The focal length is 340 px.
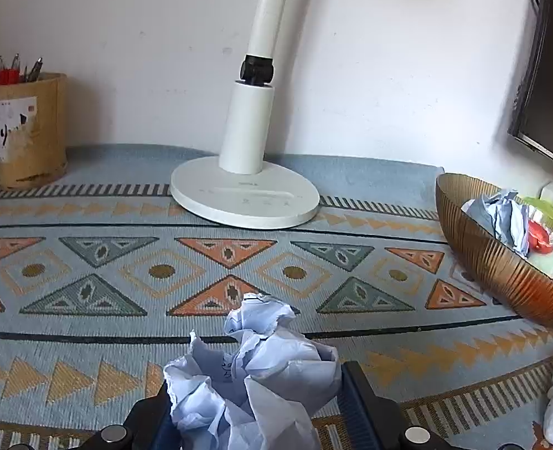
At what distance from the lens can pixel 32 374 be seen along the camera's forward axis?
12.9 centimetres

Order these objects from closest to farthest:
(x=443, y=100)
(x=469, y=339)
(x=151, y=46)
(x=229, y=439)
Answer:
(x=229, y=439) → (x=469, y=339) → (x=151, y=46) → (x=443, y=100)

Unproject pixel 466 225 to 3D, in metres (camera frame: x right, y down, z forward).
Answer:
(0.163, -0.005, 0.261)

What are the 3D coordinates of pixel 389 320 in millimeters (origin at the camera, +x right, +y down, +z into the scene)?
(82, 66, 228)

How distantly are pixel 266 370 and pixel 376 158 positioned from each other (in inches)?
17.32

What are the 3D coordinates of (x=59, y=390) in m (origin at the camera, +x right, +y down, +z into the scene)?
(-0.108, 0.077, 0.128)

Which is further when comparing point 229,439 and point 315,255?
point 315,255

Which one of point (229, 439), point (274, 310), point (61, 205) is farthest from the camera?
point (61, 205)

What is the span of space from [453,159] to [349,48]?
0.258 m

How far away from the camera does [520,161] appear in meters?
0.537

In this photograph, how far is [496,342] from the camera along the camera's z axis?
0.229 meters

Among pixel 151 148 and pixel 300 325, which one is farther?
pixel 151 148

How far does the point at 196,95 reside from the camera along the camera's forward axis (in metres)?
0.387

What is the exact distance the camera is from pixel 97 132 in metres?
0.376

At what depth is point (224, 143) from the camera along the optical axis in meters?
0.360

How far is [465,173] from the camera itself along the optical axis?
0.527 m

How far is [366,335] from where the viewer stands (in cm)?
20.9

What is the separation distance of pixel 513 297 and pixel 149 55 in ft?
1.477

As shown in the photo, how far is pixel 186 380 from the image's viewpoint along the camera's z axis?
0.083 m

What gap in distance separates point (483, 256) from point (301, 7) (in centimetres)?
34.0

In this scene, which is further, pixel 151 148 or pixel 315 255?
pixel 151 148

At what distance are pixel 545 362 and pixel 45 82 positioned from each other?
0.537 meters

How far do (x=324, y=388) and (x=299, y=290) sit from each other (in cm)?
14.1
